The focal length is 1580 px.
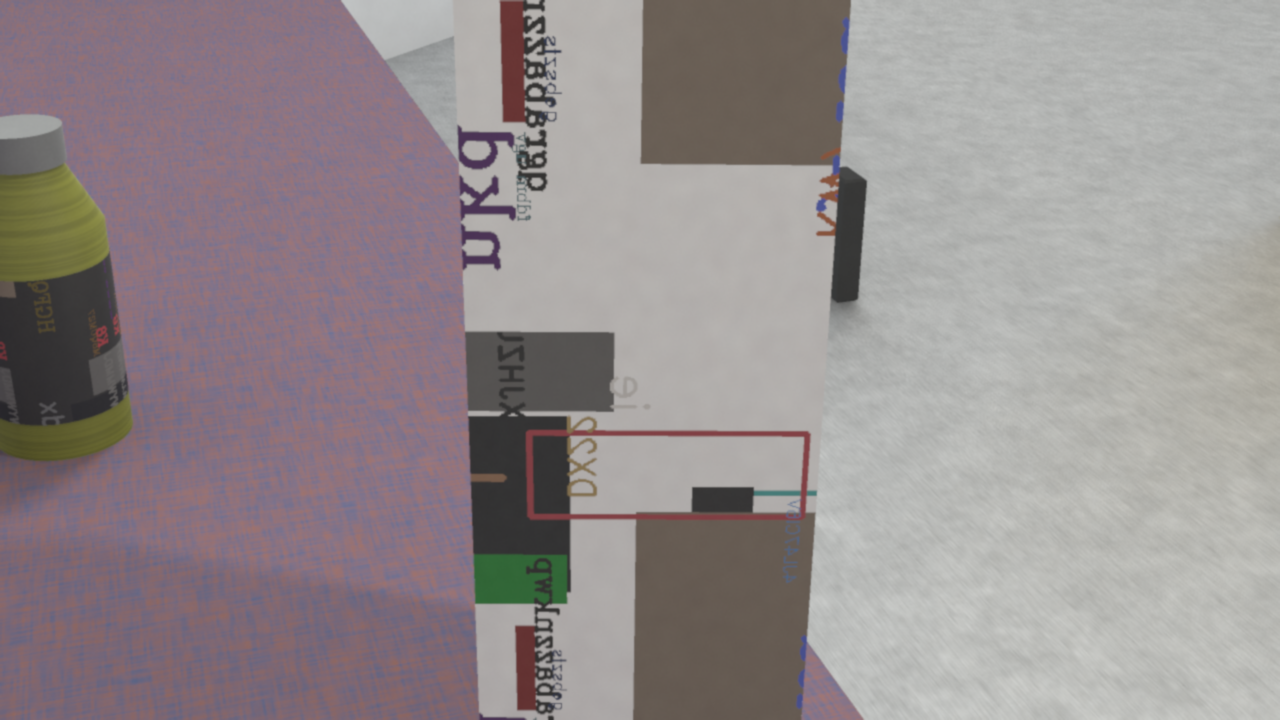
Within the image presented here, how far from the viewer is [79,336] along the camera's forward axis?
57.4 centimetres

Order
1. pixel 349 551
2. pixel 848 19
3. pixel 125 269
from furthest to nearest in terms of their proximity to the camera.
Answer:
pixel 125 269 > pixel 349 551 > pixel 848 19

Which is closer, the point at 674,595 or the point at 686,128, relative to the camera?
the point at 686,128

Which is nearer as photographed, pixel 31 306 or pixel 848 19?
pixel 848 19

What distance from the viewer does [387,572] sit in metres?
0.52

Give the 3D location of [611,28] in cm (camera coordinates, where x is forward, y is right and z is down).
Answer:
(22.0, -0.4, -4.6)

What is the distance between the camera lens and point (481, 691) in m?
0.27

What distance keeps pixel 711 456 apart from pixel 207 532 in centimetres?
33.8

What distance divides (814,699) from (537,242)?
266 mm

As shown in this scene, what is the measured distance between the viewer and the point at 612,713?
26.9cm

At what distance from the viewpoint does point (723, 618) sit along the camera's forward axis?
261 millimetres

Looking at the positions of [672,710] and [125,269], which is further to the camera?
[125,269]

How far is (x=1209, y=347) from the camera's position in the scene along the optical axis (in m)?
2.47

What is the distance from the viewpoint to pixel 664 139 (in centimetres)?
22.6

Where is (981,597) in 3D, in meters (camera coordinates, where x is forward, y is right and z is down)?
(1.825, 0.395, 0.274)

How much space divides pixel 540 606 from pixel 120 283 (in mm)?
542

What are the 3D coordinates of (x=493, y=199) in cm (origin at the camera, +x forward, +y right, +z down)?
(23.0, -2.1, -2.3)

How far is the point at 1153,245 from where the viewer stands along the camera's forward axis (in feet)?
9.44

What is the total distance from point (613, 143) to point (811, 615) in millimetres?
1605

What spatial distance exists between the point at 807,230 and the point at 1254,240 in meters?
2.90

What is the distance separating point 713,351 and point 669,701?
6.6 cm

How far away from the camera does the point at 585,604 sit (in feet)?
0.85

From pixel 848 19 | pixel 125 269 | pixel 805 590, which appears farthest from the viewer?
pixel 125 269
